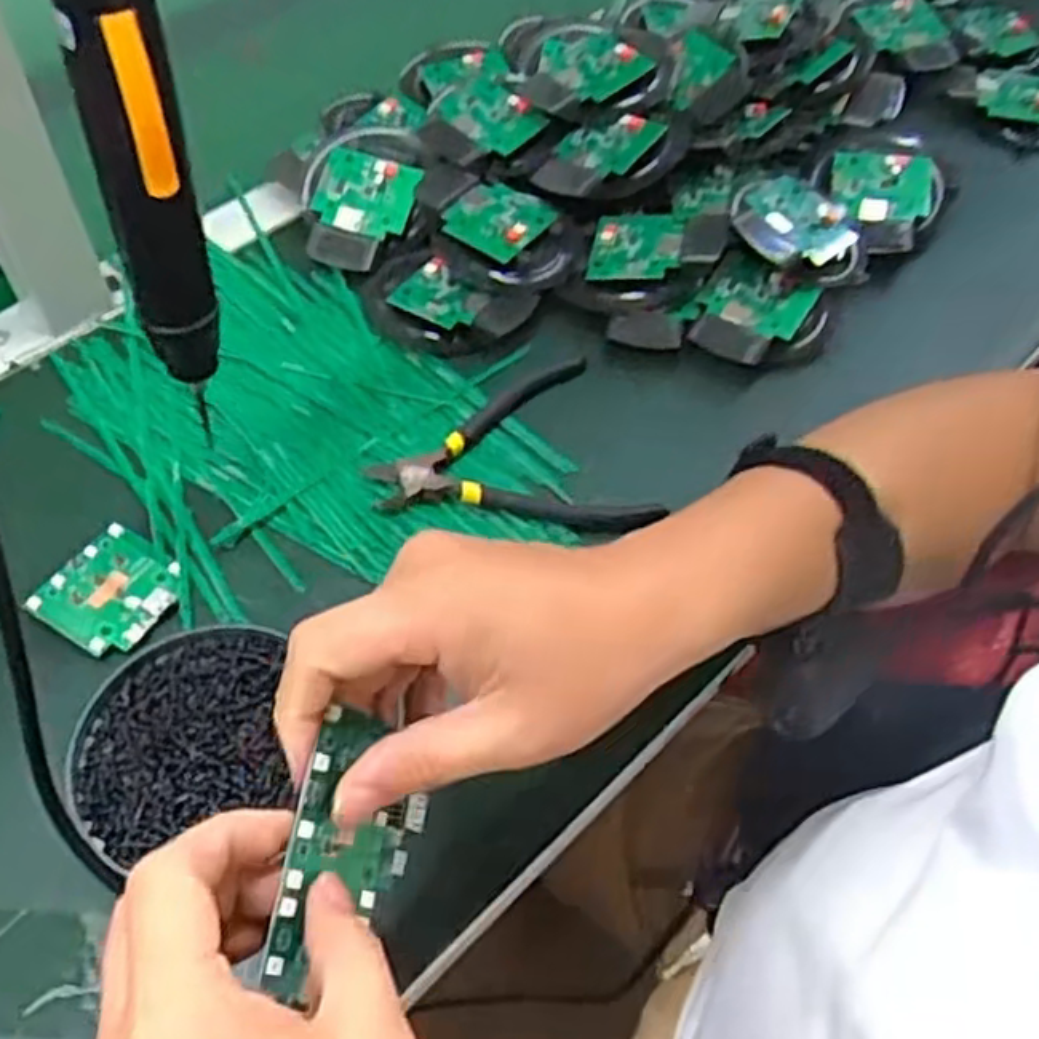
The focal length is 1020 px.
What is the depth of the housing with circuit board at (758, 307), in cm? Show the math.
Endpoints: (699, 291), (821, 349)
Physical size ≈ 7.7 cm
Size in pixels = √((821 − 699)² + (349 − 291)²) = 135 px
Distance = focal length × physical size ÷ size in pixels = 1020 × 7.7 ÷ 135 = 58.2 cm
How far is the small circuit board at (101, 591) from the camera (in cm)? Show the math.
Endpoints: (151, 543), (64, 639)
Physical size ≈ 6.1 cm
Size in pixels = √((151 − 64)² + (639 − 543)²) = 130 px
Distance = focal length × physical size ÷ size in pixels = 1020 × 6.1 ÷ 130 = 47.9 cm
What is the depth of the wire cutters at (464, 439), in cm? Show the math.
Endpoints: (370, 478), (586, 360)
Physical size ≈ 12.7 cm
Size in pixels = √((586 − 370)² + (478 − 360)²) = 246 px
Distance = focal length × physical size ÷ size in pixels = 1020 × 12.7 ÷ 246 = 52.7 cm
